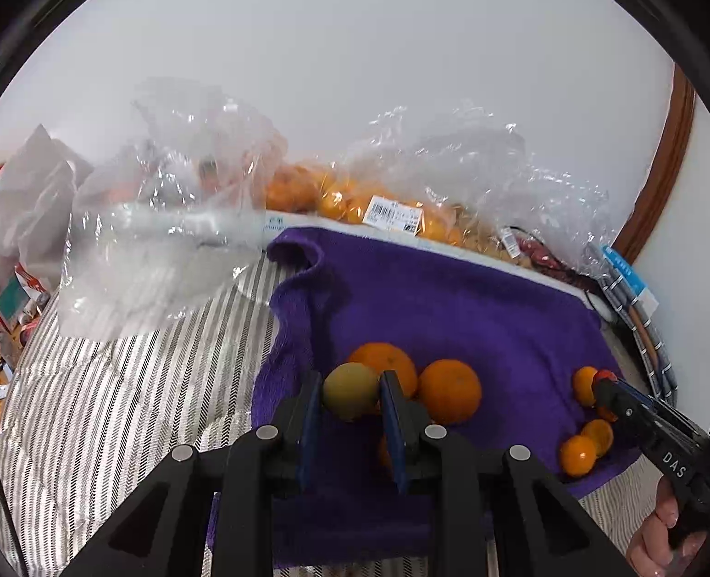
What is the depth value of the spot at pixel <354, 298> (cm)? roughly 21.7 cm
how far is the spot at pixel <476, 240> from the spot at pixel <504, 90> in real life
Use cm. roughly 23.7 cm
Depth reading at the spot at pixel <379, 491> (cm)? roughly 11.6 cm
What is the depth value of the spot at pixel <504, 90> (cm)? roughly 28.4 cm
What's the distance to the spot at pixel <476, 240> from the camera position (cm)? roughly 31.0 cm
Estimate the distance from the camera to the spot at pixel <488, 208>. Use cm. roughly 32.8 cm
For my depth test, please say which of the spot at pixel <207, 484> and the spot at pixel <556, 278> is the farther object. the spot at pixel <556, 278>
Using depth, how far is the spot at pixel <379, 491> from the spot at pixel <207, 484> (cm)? roughly 9.3 cm
